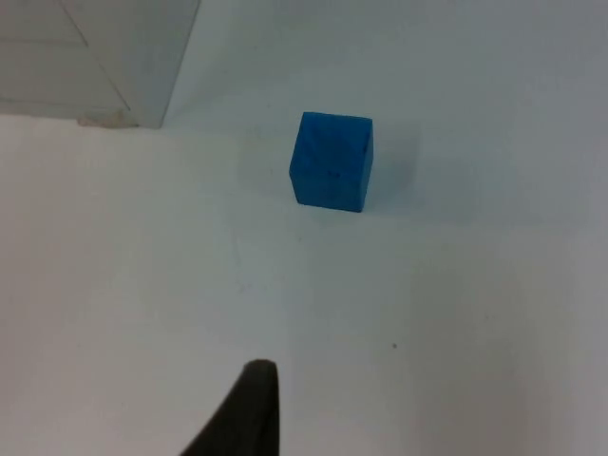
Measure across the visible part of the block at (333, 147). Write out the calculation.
Physical size ~ 6.7 cm
Edge pixels: (324, 207), (338, 115)
Size in the image = sqrt((338 - 324)**2 + (207 - 115)**2) = 93 px
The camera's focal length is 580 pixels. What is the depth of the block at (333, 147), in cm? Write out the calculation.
Depth = focal length * physical size / size in the image = 580 * 6.7 / 93 = 41.8 cm
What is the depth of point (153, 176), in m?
0.458
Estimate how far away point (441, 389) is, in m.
0.372
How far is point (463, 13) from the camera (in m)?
0.488
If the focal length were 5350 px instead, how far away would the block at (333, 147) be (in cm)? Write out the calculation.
Depth = focal length * physical size / size in the image = 5350 * 6.7 / 93 = 385.4 cm
